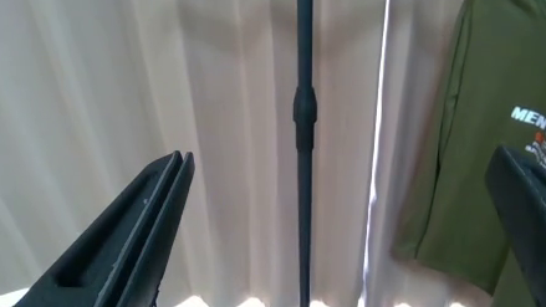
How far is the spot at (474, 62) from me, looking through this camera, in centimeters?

The camera is 56.5 cm from the spot at (474, 62).

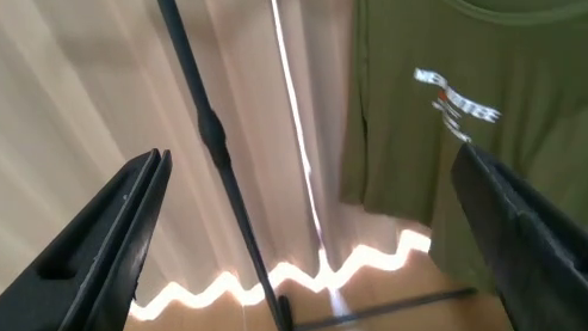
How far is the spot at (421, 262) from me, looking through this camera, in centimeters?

The camera is 123.2 cm from the spot at (421, 262).

